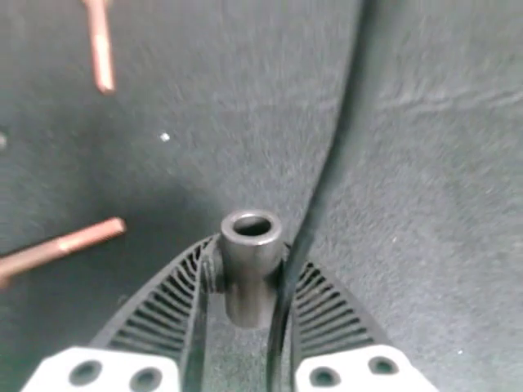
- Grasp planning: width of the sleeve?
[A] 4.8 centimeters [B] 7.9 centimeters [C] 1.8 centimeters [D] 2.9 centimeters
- C
